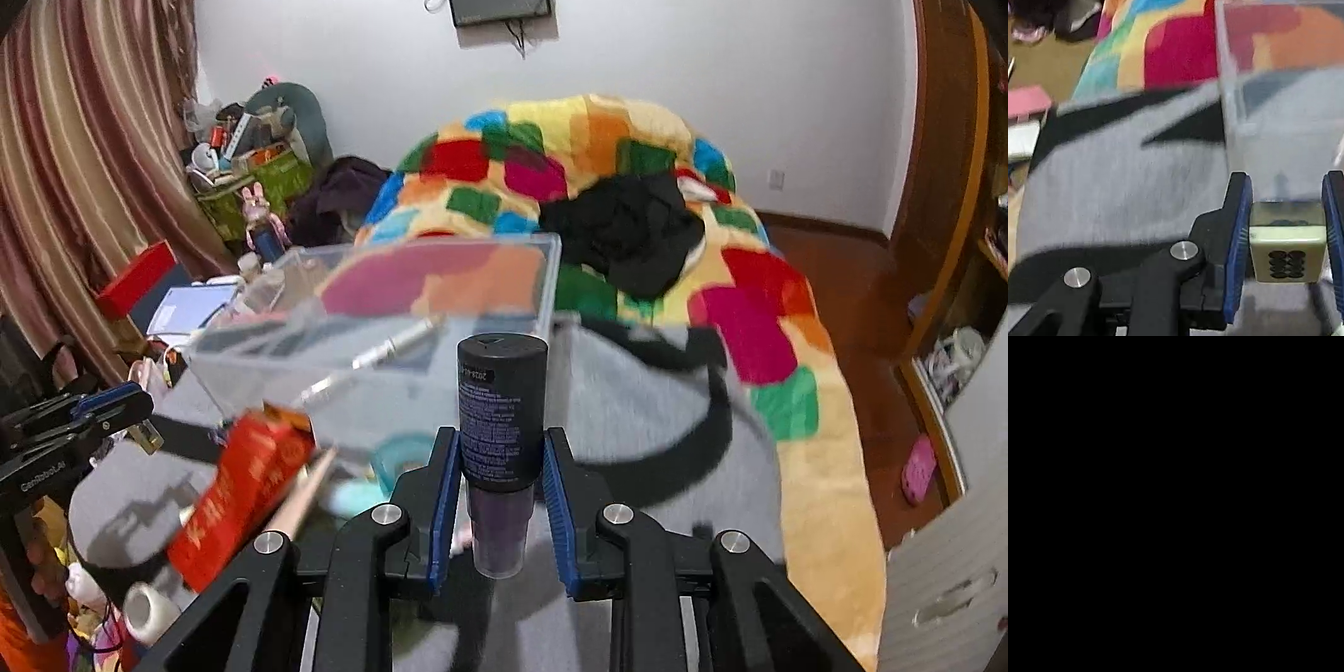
Estimate the camera's range to the pale green tile charm at <1287, 241>. 10.4 cm.
I'm trying to figure out if the grey blanket at <1114, 183> or the point at <1301, 177> is closer to the camera. Which? The point at <1301, 177>.
Depth estimate for the point at <1215, 109>, please. 28.6 cm.
From this vantage point, how far off is the point at <1333, 168>? 19.4 cm.
How far from the camera would you say the point at <1106, 184> is? 25.2 cm.
